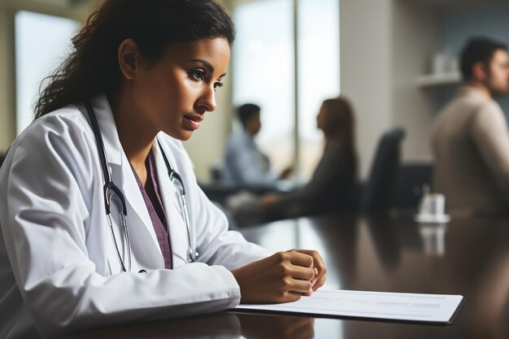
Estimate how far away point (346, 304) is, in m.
0.76
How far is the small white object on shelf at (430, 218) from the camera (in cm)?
206.1
